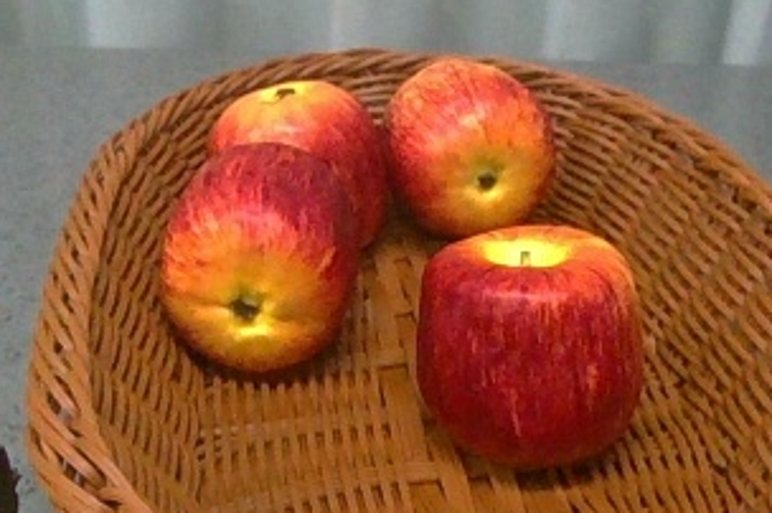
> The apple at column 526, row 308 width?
63 millimeters
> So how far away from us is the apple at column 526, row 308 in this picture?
269 millimeters
